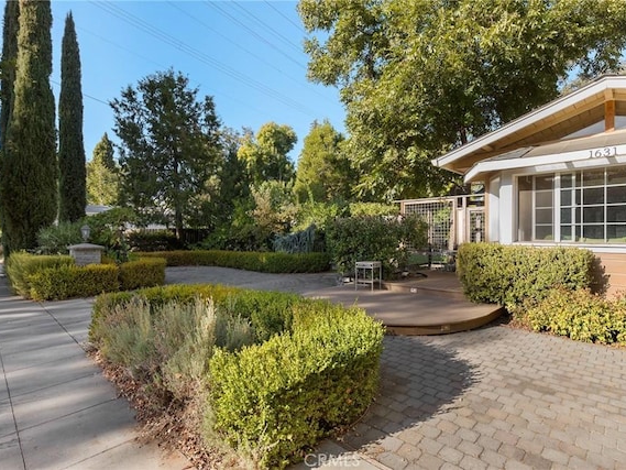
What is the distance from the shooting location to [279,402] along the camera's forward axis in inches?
85.3

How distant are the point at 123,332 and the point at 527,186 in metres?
7.27

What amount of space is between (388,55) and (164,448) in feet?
47.5

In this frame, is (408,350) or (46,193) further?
(46,193)

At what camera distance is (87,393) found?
11.0 ft

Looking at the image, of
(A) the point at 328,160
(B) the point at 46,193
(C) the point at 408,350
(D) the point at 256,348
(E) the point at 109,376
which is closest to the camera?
(D) the point at 256,348

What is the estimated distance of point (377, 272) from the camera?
8858 mm

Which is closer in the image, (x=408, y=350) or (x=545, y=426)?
(x=545, y=426)

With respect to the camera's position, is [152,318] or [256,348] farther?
[152,318]

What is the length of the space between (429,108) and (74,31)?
15.7 metres

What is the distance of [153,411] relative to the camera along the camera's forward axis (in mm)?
2890

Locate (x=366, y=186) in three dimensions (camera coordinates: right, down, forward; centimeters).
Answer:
(227, -202, 1367)

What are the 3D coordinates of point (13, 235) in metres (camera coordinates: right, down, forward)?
(-10.17, 0.00, 11.49)

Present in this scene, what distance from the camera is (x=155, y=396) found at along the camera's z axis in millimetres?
2909

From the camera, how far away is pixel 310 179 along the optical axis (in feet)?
75.6

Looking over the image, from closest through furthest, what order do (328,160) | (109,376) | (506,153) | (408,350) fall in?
(109,376) < (408,350) < (506,153) < (328,160)

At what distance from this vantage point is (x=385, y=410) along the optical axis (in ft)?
9.67

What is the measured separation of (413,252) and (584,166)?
5.60 meters

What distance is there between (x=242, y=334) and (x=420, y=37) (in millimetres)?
11365

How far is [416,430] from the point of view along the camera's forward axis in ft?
8.62

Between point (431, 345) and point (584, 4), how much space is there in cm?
1270

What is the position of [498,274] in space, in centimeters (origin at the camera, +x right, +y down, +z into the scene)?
(337, 72, 585)

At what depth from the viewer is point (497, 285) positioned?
5.89 meters
